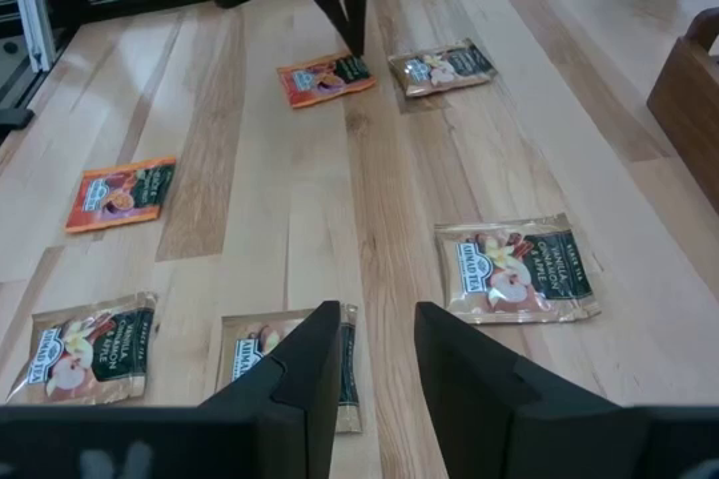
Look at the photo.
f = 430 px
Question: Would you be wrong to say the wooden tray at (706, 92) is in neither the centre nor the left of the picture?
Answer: no

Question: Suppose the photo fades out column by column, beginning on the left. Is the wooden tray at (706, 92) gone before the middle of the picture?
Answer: no

